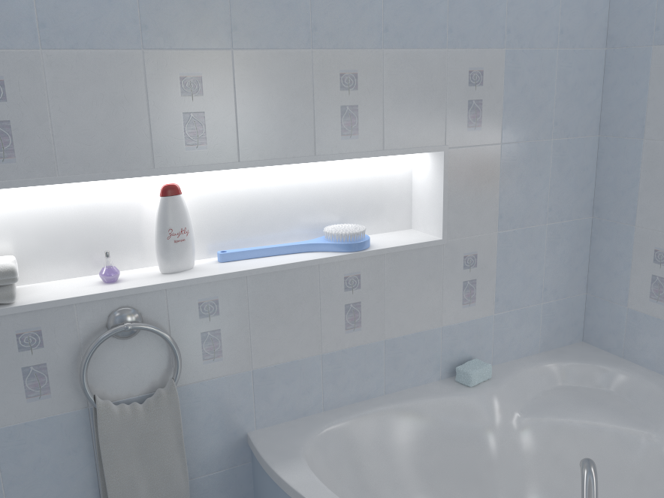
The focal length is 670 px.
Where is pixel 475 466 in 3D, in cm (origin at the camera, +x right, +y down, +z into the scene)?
(51, 78, 237)

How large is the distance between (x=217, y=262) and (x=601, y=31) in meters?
1.70

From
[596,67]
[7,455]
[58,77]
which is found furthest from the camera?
[596,67]

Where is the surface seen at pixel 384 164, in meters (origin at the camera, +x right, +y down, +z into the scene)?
(0.20, -0.31, 2.46)

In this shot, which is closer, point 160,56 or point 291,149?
point 160,56

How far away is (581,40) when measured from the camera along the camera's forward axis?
8.26ft

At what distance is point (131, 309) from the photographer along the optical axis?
6.36ft

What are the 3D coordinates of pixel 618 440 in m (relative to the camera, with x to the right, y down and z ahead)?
(1.02, 0.68, 2.35)

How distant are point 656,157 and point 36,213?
6.98 feet

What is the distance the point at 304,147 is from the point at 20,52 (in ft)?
2.70

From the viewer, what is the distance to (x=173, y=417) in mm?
2009

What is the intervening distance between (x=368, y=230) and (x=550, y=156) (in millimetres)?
772

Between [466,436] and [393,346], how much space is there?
0.41 meters

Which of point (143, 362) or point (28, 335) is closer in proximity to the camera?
point (28, 335)

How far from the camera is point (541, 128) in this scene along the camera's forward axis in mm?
2520

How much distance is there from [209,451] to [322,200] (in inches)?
36.7

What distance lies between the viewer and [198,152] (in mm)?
1941

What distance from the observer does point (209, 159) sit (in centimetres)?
196

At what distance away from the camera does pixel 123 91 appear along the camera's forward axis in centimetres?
181

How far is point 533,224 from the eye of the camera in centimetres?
261

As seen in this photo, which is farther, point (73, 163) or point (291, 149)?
point (291, 149)

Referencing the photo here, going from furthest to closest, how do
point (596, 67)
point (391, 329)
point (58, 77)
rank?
point (596, 67) → point (391, 329) → point (58, 77)

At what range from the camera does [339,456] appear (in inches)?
88.4
